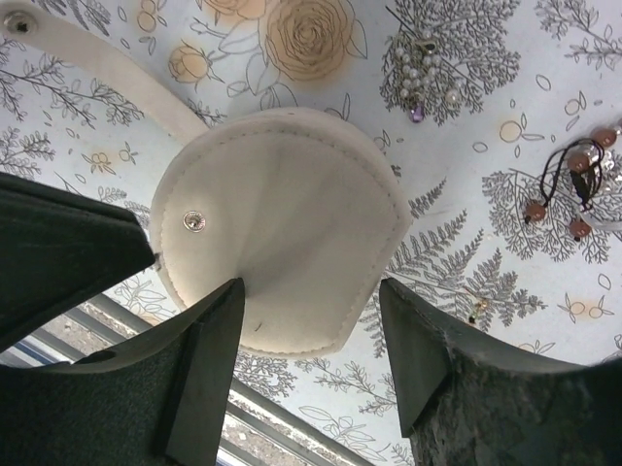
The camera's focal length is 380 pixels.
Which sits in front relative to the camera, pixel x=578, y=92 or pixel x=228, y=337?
pixel x=228, y=337
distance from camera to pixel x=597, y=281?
18.2 cm
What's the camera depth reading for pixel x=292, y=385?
22.8 cm
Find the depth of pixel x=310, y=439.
23.9 cm
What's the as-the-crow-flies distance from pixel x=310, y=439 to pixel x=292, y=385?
4.2 cm
